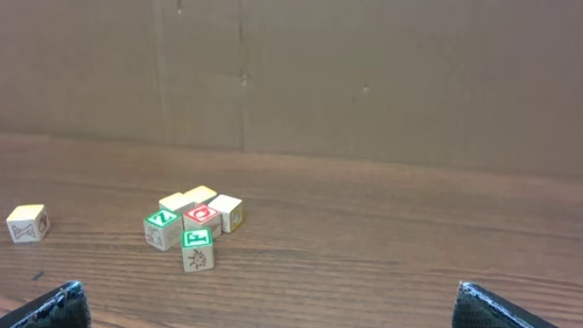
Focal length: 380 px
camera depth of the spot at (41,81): 66.6 cm.
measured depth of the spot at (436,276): 38.3 cm.
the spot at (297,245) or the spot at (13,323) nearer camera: The spot at (13,323).
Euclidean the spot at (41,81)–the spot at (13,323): 74.9 cm.
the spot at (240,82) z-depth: 60.9 cm.
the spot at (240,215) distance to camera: 44.9 cm.
